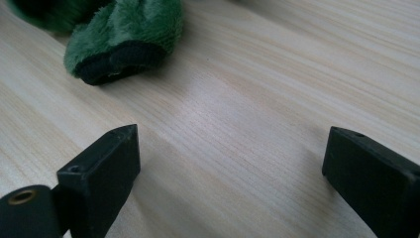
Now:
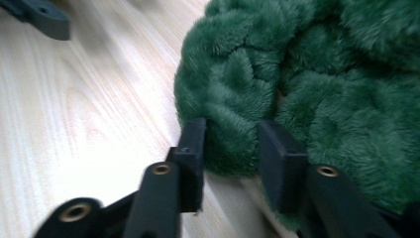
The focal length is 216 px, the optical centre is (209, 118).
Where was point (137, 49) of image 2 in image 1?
out of view
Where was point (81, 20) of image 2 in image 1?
out of view
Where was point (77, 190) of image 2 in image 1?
out of view
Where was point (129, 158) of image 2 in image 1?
out of view
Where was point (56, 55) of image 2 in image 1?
out of view
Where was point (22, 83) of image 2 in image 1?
out of view
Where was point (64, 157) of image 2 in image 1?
out of view
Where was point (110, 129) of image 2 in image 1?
out of view
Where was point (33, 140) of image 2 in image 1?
out of view
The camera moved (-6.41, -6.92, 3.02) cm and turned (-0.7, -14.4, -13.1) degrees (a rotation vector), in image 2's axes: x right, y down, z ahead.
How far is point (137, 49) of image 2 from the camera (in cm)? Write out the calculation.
In image 1: out of view, so can't triangulate
Depth: about 16.8 cm
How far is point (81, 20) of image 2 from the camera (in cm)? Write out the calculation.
In image 1: out of view, so can't triangulate
Depth: about 19.7 cm
